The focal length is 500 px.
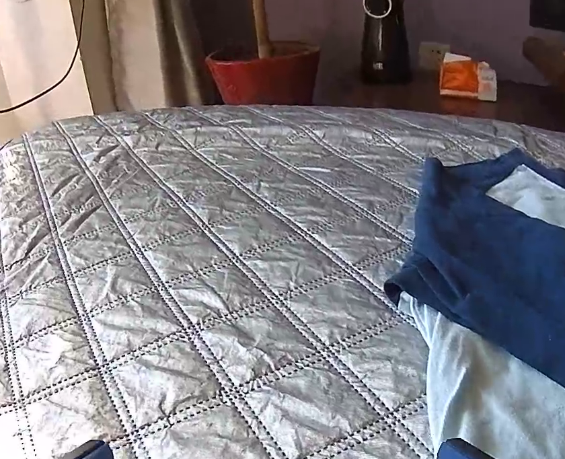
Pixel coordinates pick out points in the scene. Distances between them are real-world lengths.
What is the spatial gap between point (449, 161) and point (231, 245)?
221 mm

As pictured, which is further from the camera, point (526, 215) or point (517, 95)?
point (517, 95)

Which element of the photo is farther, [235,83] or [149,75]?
[149,75]

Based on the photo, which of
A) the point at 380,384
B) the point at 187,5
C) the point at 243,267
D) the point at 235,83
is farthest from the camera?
the point at 187,5

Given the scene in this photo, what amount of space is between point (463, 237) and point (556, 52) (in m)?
0.936

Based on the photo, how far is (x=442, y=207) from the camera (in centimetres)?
32.9

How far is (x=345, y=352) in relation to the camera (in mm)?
239

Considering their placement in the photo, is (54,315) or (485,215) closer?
(54,315)

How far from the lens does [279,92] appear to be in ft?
3.357

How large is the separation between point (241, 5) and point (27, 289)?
47.85 inches

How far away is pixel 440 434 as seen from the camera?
181 millimetres

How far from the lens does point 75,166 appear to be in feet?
1.635

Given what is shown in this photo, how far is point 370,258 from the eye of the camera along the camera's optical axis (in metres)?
0.309

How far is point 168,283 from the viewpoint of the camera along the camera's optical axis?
0.303 m

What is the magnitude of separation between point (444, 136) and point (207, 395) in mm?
350

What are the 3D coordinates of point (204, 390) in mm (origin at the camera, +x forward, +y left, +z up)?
(224, 37, -74)

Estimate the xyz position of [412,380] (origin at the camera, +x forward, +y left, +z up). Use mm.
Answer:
(219, -61, -68)

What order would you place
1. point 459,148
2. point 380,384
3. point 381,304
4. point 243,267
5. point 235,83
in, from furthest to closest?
point 235,83 > point 459,148 > point 243,267 > point 381,304 > point 380,384

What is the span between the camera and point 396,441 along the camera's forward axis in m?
0.191

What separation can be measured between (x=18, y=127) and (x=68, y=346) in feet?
3.793

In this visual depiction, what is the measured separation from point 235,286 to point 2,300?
0.165m

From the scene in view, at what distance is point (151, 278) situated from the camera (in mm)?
309

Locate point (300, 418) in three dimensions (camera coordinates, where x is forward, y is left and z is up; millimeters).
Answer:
(206, -8, -81)
